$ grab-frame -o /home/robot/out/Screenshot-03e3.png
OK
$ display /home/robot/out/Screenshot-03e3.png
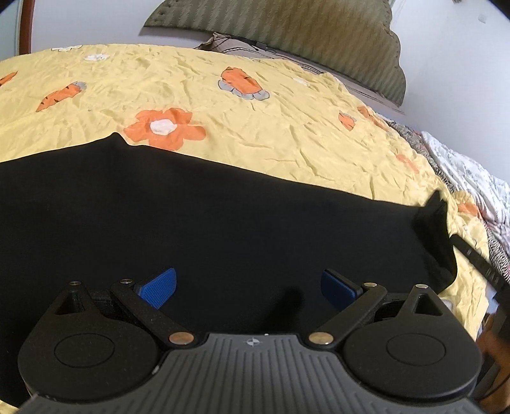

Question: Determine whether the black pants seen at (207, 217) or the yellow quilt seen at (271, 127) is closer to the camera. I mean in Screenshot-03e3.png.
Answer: the black pants

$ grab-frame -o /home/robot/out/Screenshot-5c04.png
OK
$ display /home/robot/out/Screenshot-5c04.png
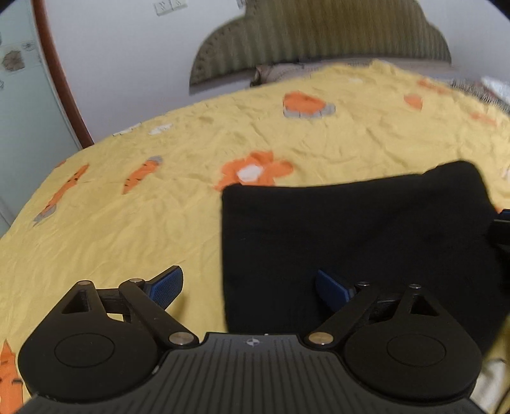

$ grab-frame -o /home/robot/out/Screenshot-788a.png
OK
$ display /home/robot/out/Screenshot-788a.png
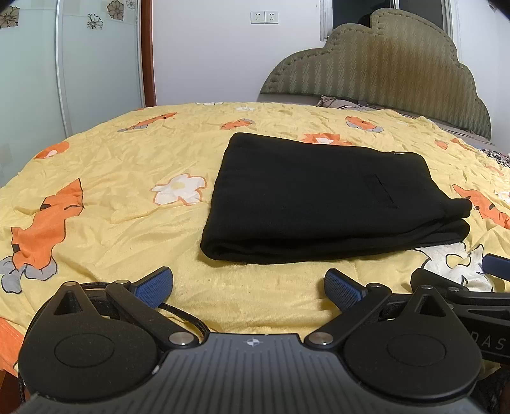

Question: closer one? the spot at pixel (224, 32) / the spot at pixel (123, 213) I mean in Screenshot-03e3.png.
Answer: the spot at pixel (123, 213)

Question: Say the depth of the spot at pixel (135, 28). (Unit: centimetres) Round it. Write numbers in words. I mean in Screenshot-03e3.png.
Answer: eighty-five centimetres

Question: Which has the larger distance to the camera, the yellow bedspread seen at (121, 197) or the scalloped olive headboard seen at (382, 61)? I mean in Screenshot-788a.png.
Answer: the scalloped olive headboard

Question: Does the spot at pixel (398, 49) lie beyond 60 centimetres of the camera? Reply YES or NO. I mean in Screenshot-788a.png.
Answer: YES

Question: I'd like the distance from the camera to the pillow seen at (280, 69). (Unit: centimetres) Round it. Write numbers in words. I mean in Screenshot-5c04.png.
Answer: ninety-seven centimetres

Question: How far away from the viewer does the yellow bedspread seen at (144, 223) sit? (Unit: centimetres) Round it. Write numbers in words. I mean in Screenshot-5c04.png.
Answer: twenty-six centimetres

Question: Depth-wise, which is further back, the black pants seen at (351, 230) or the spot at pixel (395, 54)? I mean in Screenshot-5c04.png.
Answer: the spot at pixel (395, 54)

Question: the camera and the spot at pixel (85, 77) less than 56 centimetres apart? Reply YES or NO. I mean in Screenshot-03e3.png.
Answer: YES

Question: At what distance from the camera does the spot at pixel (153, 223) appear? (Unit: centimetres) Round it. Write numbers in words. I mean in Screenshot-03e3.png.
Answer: sixteen centimetres

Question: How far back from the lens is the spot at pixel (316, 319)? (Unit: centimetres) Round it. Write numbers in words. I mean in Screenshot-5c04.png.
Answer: thirteen centimetres

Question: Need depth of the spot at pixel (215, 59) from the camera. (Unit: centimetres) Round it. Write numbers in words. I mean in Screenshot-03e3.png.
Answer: fifty-three centimetres

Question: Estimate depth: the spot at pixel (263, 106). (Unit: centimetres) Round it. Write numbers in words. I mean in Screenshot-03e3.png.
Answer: thirty-eight centimetres

